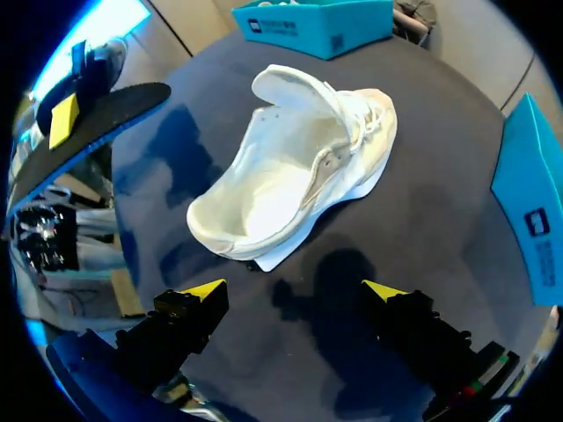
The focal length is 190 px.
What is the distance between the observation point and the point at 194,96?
0.354m

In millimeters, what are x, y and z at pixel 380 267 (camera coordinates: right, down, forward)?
(105, 62, 201)

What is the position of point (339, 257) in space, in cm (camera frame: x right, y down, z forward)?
(5.5, 4.9, 21.4)

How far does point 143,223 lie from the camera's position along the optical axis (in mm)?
292

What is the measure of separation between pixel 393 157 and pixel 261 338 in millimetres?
308

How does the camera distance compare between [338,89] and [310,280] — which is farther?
[338,89]

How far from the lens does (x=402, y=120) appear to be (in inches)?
9.20

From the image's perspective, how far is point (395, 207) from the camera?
0.212 m

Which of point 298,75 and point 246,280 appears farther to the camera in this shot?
point 246,280

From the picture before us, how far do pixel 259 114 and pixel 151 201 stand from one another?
0.315m

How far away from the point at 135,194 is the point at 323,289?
1.494 ft

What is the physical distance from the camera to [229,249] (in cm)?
13.7

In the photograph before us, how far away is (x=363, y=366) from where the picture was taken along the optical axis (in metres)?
0.173

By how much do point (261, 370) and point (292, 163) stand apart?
28.3cm

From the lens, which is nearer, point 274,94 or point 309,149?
point 274,94

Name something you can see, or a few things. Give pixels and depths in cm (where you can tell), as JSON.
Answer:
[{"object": "shoe", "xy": [299, 176], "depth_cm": 20.5}, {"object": "insole", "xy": [98, 123]}]

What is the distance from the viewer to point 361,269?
20.6 cm

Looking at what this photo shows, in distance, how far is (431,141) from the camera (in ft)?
0.713
